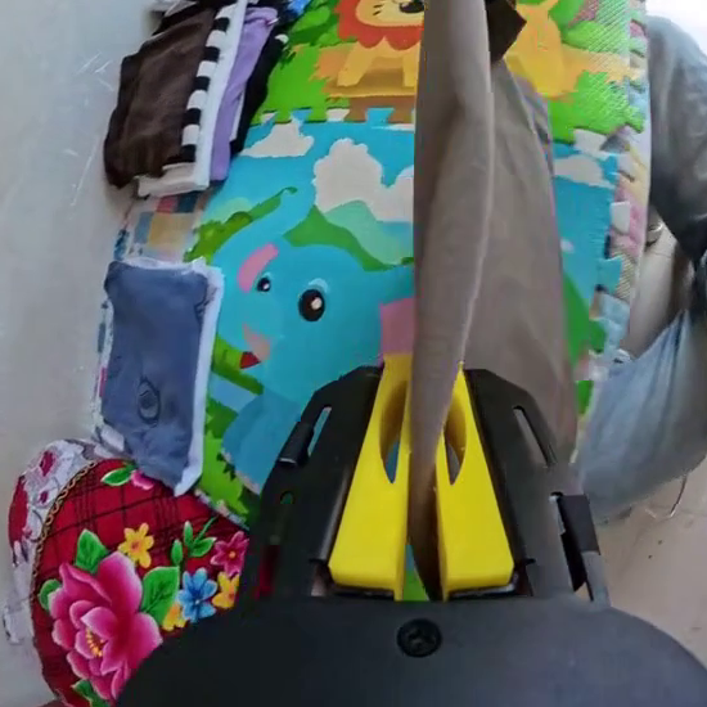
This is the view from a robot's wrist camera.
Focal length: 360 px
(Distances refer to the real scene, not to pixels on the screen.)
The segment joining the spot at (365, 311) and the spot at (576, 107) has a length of 0.485 meters.
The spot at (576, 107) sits 0.415 meters from the camera.
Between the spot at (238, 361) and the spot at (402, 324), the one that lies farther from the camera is the spot at (238, 361).
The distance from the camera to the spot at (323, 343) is 0.620 meters.
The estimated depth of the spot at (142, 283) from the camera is 0.748 meters.
